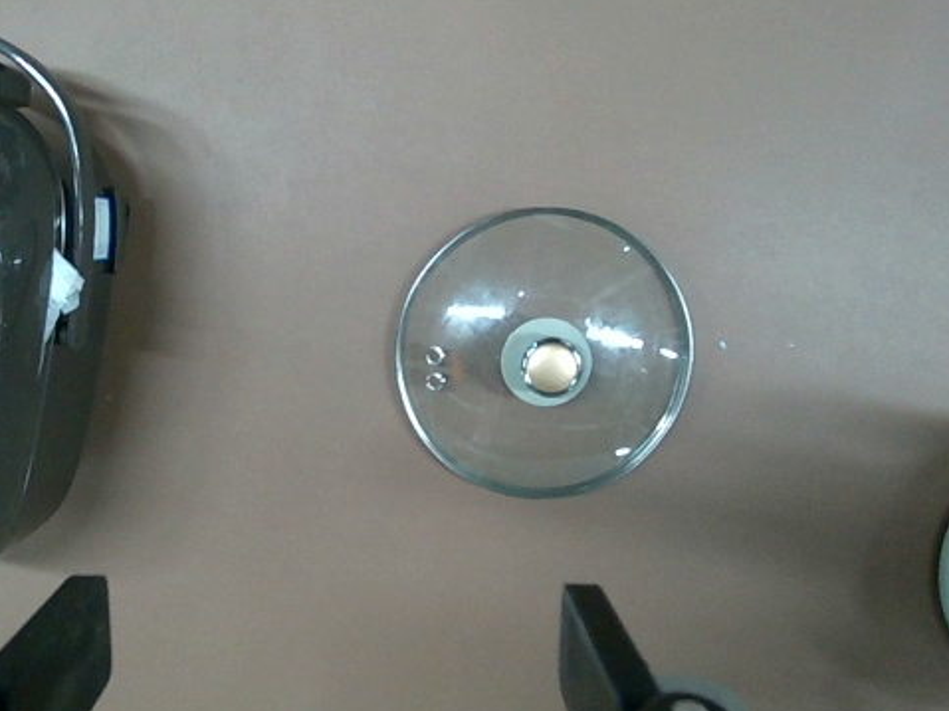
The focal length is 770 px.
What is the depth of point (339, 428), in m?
0.651
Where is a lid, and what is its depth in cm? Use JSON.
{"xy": [543, 337], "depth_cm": 58.3}
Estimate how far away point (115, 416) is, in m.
0.658
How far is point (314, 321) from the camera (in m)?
0.641
